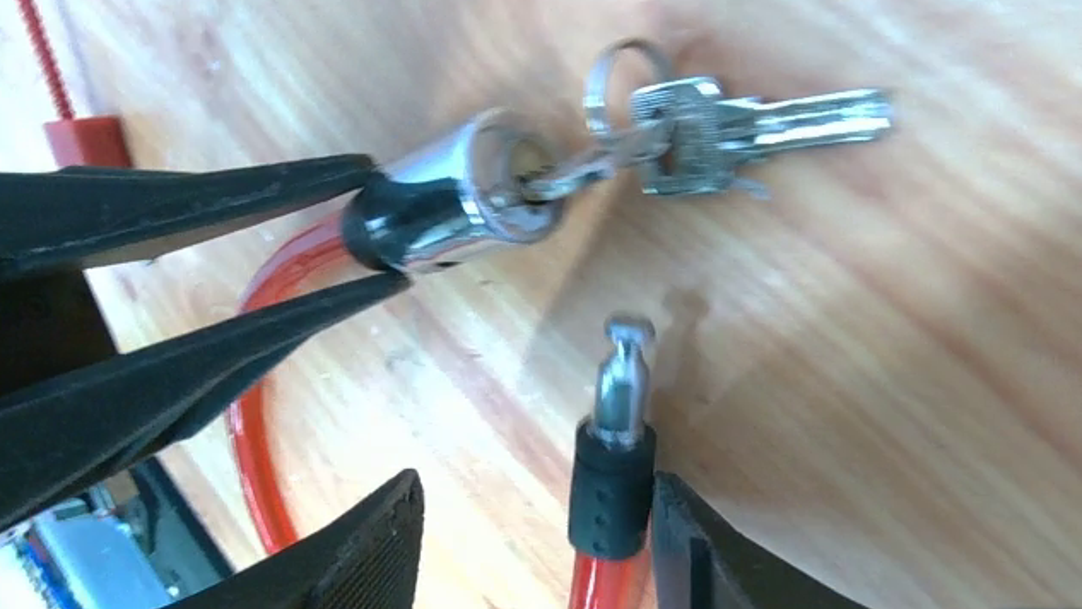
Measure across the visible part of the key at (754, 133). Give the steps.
True span ≈ 3.4 cm
Opposite edges: (671, 137), (888, 128)
Span in pixels = sqrt((888 - 671)^2 + (137 - 128)^2) = 217 px
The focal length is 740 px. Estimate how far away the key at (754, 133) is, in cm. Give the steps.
Distance = focal length * true span / span in pixels = 740 * 3.4 / 217 = 11.6 cm
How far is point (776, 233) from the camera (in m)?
0.119
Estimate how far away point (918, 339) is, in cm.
10.9
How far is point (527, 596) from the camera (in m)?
0.208
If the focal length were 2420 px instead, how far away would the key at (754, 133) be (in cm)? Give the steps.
Distance = focal length * true span / span in pixels = 2420 * 3.4 / 217 = 37.9 cm
